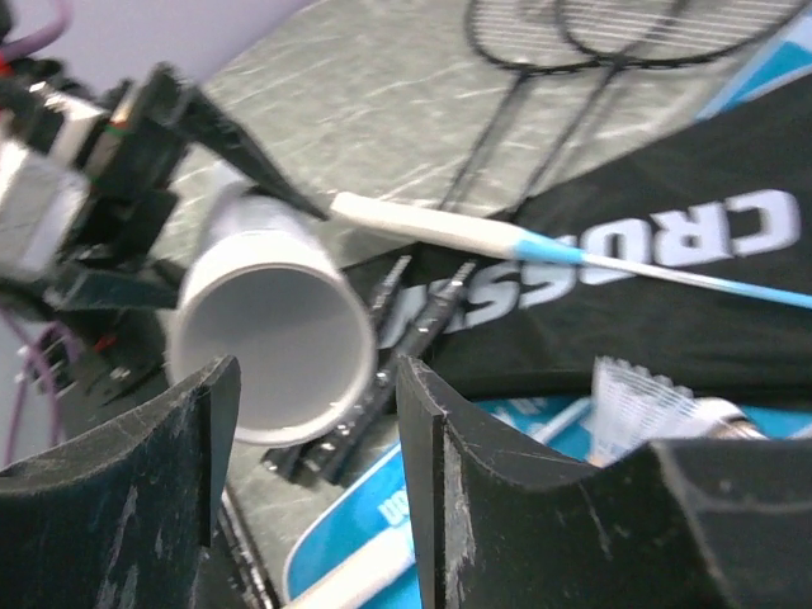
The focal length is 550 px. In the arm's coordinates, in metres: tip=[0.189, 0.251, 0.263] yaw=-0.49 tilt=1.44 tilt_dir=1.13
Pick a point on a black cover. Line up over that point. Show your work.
Black cover: at (770, 157)
Spot straight below the gripper: (471, 521)
Error right in the image ≈ 0.228 m
Error up in the image ≈ 0.214 m
Image right, in the arm's axes = (cos(yaw), sin(yaw)) = (cos(-0.49), sin(-0.49)) = (0.882, -0.471)
Image up, in the arm's axes = (-sin(yaw), cos(yaw)) = (0.471, 0.882)
Move = error right * image right + error up * image up = 0.228 * (0.882, -0.471) + 0.214 * (0.471, 0.882) = (0.302, 0.081) m
New position = tip + move = (0.189, 0.251) + (0.302, 0.081) = (0.491, 0.332) m
Distance to move = sqrt(0.302^2 + 0.081^2) = 0.313 m
Already lined up (within 0.02 m)? 0.313 >= 0.02, so no
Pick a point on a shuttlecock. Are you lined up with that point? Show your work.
Shuttlecock: at (647, 409)
Spot straight below the gripper: (471, 521)
Error right in the image ≈ 0.110 m
Error up in the image ≈ 0.057 m
Image right, in the arm's axes = (cos(yaw), sin(yaw)) = (cos(-0.49), sin(-0.49)) = (0.882, -0.471)
Image up, in the arm's axes = (-sin(yaw), cos(yaw)) = (0.471, 0.882)
Move = error right * image right + error up * image up = 0.110 * (0.882, -0.471) + 0.057 * (0.471, 0.882) = (0.124, -0.002) m
New position = tip + move = (0.189, 0.251) + (0.124, -0.002) = (0.313, 0.249) m
Distance to move = sqrt(0.124^2 + (-0.002)^2) = 0.124 m
Lined up (within 0.02 m)? 0.124 >= 0.02, so no
